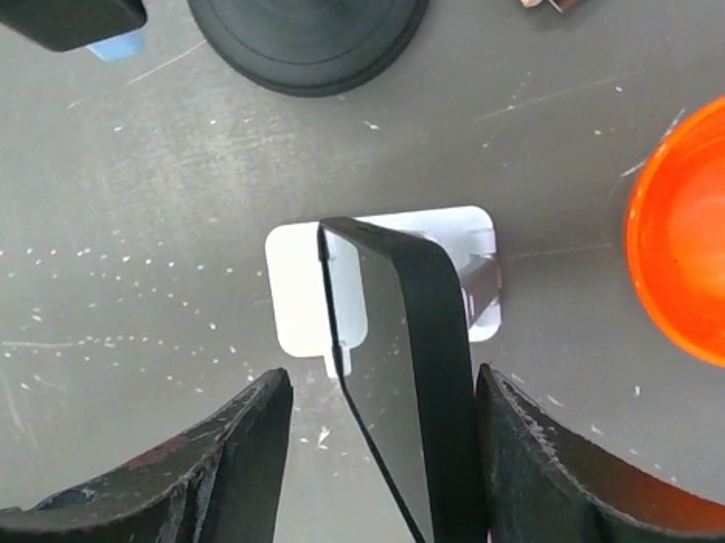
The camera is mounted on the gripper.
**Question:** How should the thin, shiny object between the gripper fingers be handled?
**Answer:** Gently, by its edges

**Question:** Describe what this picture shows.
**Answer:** Dark gripper fingers hold a thin, shiny black-edged object above a white base, with an orange round container to the right and a round black object at the top.

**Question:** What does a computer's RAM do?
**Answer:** It temporarily holds the data and programs that the computer is using.

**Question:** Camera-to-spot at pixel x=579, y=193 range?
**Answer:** It's roughly 0.287 m from the lens.

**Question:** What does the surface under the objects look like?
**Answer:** It is a flat grey surface with scratches and small pale specks.

